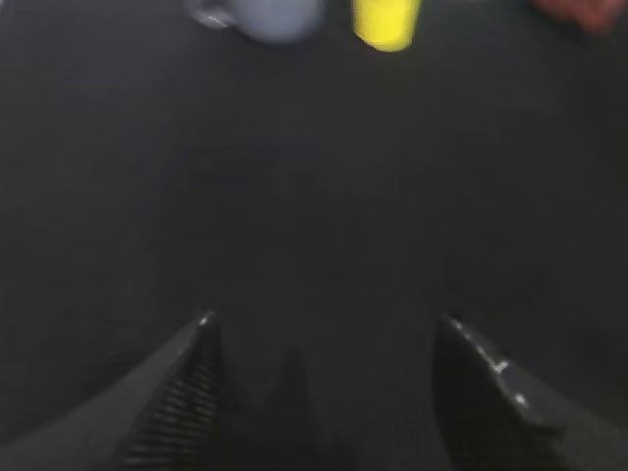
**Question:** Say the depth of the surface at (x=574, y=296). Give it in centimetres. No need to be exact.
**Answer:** 29

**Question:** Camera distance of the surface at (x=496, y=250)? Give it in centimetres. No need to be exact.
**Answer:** 31

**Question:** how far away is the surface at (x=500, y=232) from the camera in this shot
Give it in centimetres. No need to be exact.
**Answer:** 31

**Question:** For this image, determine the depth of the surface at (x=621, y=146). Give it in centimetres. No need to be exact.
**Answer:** 35

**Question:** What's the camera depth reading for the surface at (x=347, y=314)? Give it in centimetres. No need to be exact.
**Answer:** 28

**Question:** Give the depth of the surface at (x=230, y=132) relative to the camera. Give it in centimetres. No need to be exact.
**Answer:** 37

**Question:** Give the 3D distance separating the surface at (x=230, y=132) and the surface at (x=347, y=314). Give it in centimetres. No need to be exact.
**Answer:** 17

